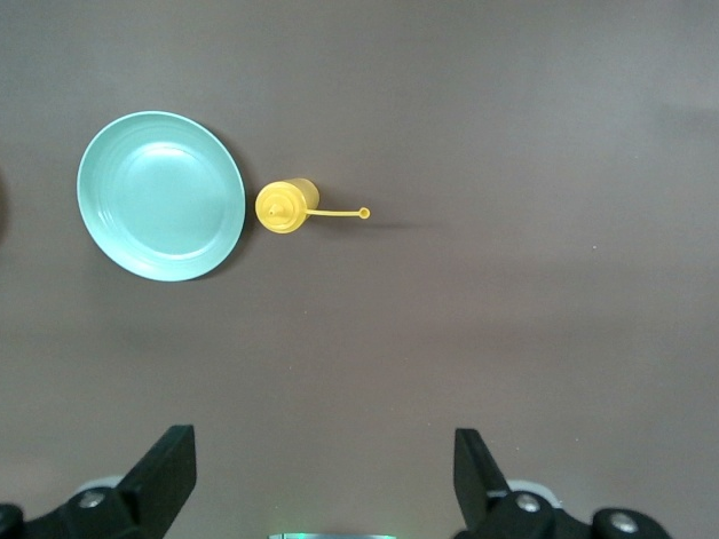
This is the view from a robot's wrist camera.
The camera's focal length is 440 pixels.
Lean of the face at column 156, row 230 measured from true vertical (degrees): 89
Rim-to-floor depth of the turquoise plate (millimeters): 21
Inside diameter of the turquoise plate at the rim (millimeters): 187
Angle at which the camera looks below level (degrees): 77
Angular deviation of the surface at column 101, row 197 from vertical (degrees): 61
